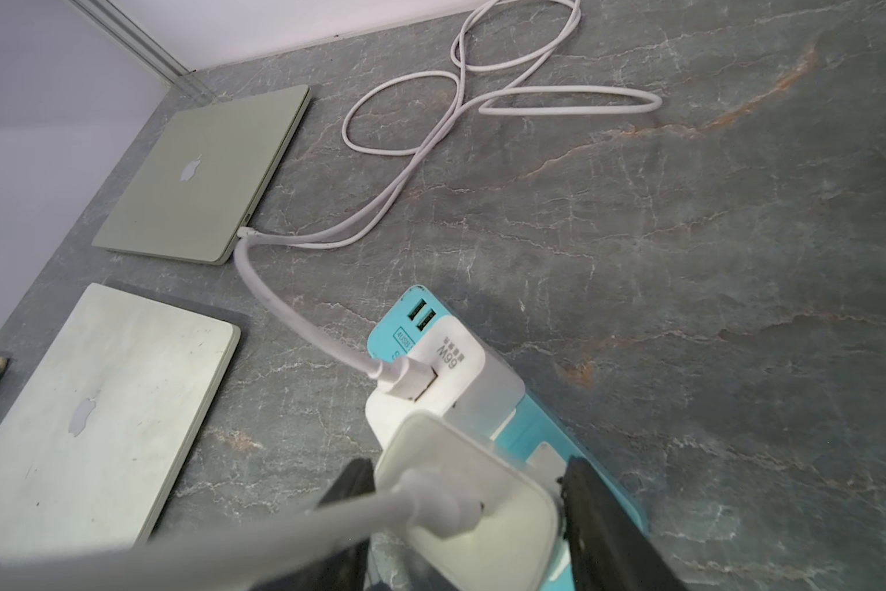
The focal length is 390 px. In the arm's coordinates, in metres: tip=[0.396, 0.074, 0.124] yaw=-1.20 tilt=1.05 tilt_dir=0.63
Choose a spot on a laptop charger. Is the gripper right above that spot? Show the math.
Laptop charger: at (474, 393)
Going straight down, the gripper lands at: (474, 486)
Error right in the image ≈ -0.014 m
Error up in the image ≈ 0.031 m
Image right, in the arm's axes = (cos(yaw), sin(yaw)) = (cos(-1.20), sin(-1.20)) = (0.362, -0.932)
Image up, in the arm's axes = (-sin(yaw), cos(yaw)) = (0.932, 0.362)
Move = error right * image right + error up * image up = -0.014 * (0.362, -0.932) + 0.031 * (0.932, 0.362) = (0.024, 0.024) m
Target = tip + move = (0.396, 0.074) + (0.024, 0.024) = (0.420, 0.098) m
Distance to move = sqrt(0.024^2 + 0.024^2) = 0.034 m
Lined up (within 0.02 m)? 0.034 >= 0.02, so no
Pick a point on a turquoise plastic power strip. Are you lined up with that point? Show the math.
Turquoise plastic power strip: at (532, 427)
Going straight down, the gripper lands at: (474, 486)
Error right in the image ≈ -0.003 m
Error up in the image ≈ 0.025 m
Image right, in the arm's axes = (cos(yaw), sin(yaw)) = (cos(-1.20), sin(-1.20)) = (0.362, -0.932)
Image up, in the arm's axes = (-sin(yaw), cos(yaw)) = (0.932, 0.362)
Move = error right * image right + error up * image up = -0.003 * (0.362, -0.932) + 0.025 * (0.932, 0.362) = (0.022, 0.012) m
Target = tip + move = (0.396, 0.074) + (0.022, 0.012) = (0.418, 0.086) m
Distance to move = sqrt(0.022^2 + 0.012^2) = 0.025 m
Lined up (within 0.02 m)? 0.025 >= 0.02, so no
